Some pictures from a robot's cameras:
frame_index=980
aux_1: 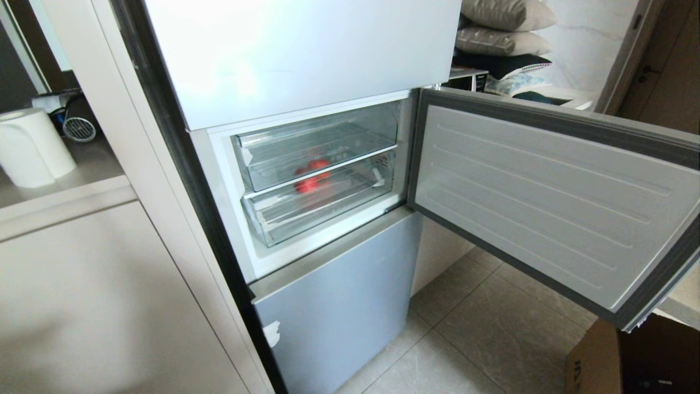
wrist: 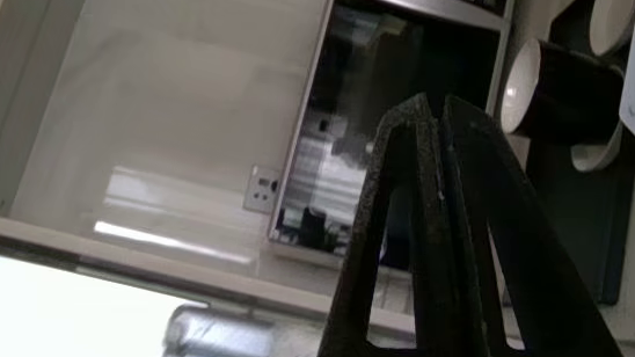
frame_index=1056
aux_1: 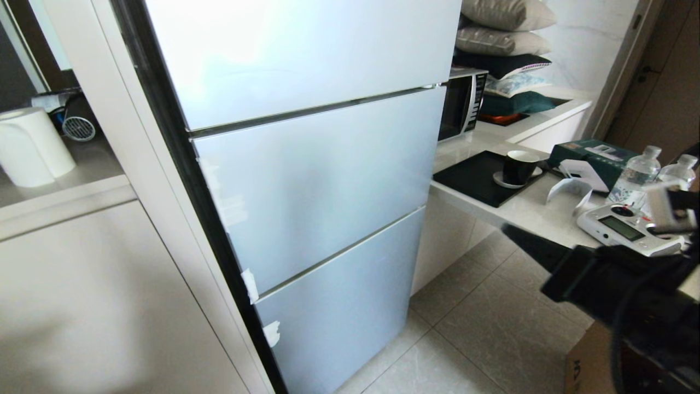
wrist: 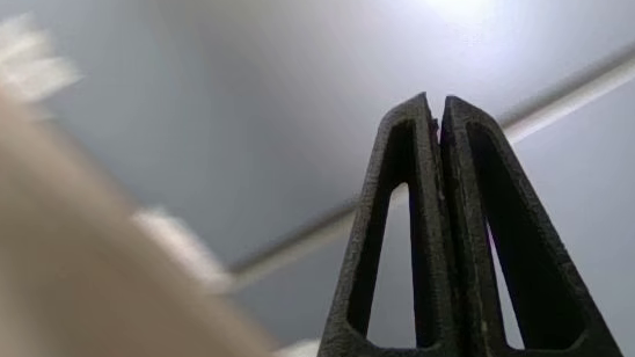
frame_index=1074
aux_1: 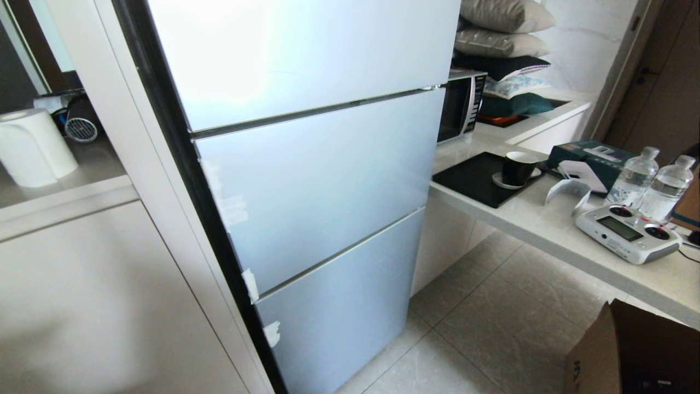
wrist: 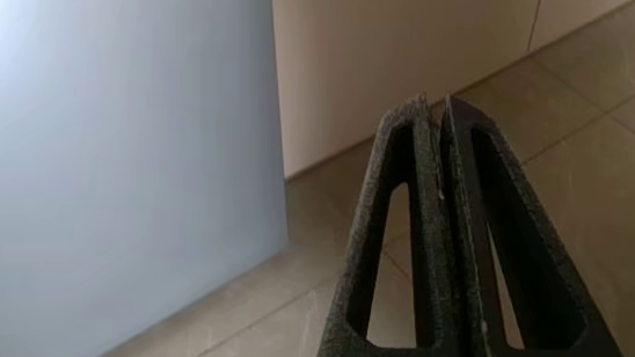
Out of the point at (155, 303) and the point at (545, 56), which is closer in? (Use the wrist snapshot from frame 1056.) the point at (545, 56)
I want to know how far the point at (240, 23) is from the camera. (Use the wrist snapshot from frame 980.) 1.44 metres
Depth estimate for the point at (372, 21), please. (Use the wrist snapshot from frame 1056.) 0.51 metres
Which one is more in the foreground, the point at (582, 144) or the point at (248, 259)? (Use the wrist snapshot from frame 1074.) the point at (248, 259)
